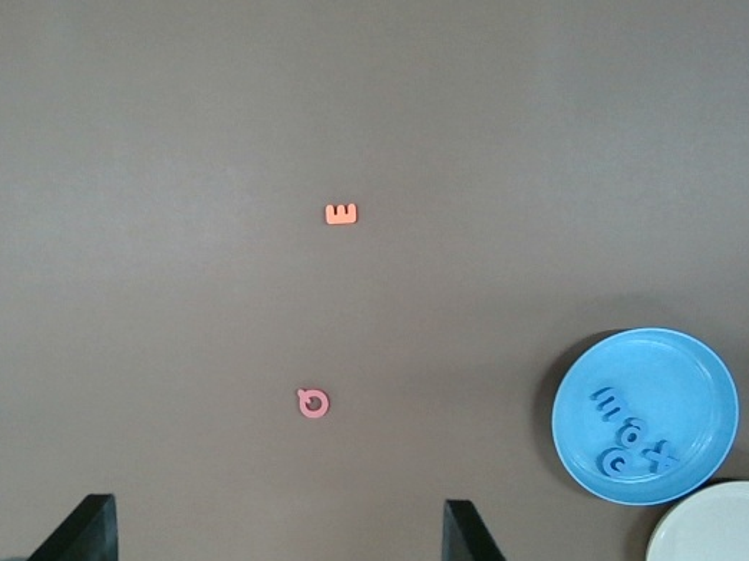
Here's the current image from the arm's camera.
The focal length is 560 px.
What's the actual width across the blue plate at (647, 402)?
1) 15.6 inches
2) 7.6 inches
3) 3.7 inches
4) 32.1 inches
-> 2)
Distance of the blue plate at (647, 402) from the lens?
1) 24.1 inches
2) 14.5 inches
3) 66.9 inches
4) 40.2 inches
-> 1)
